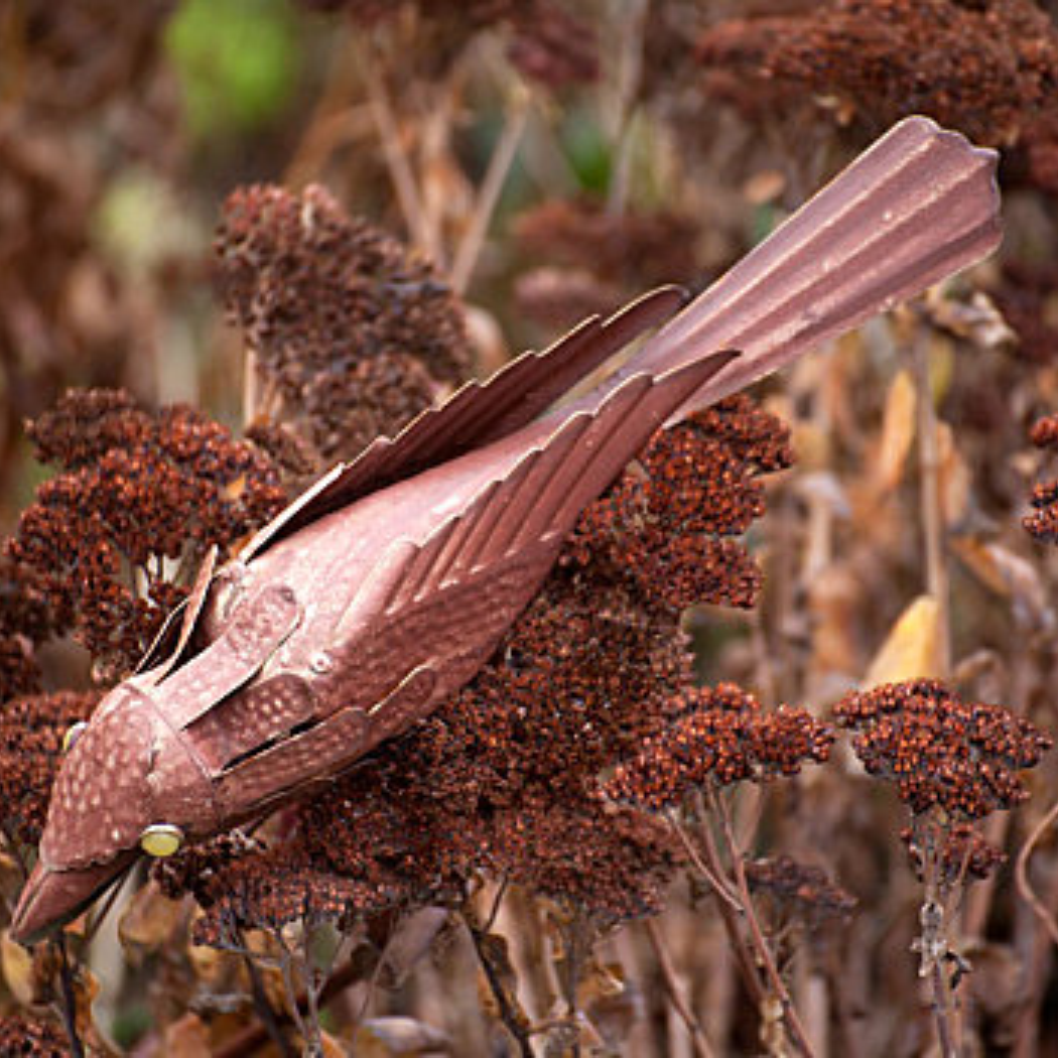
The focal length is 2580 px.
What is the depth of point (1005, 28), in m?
0.836
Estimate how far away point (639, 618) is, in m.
0.725
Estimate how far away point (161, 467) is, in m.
0.747
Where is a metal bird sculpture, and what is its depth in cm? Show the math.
Pixel: (467, 527)
Endpoints: (13, 926), (965, 146)
Size in the image = √((965 − 13)² + (926 − 146)²) = 1231 px
Actual size ≈ 33.0 cm
Distance = focal length × actual size / size in the image = 2580 × 33.0 / 1231 = 69.2 cm
